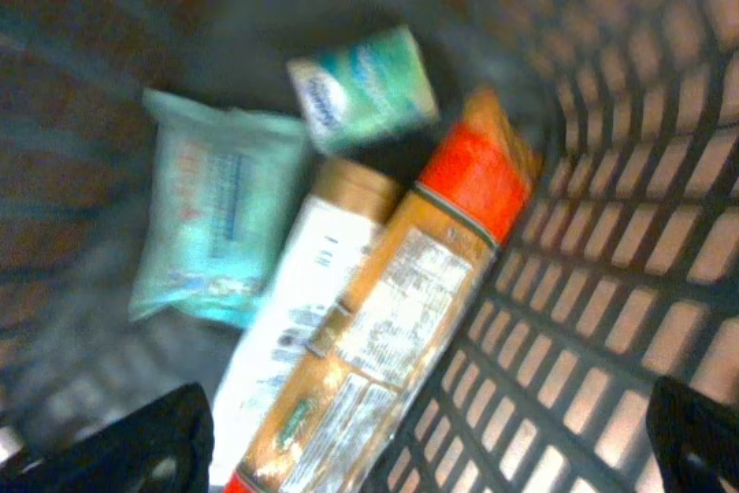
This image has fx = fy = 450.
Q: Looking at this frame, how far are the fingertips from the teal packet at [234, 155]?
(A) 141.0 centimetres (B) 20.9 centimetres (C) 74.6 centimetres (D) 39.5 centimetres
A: (B) 20.9 centimetres
